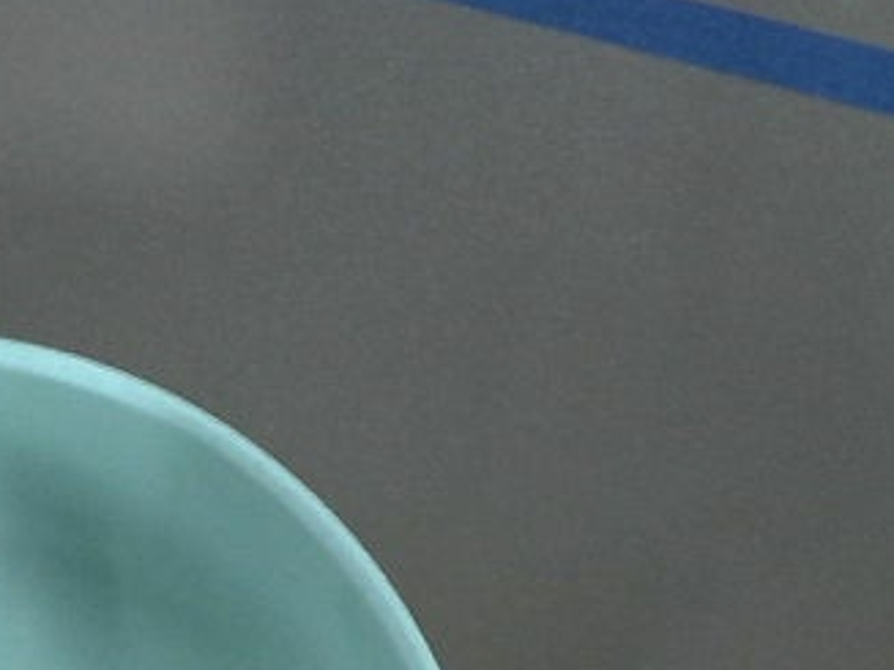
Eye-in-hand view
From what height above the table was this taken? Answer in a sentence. The camera is at 19.6 cm.
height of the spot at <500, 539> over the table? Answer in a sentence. It's 0.0 cm up.
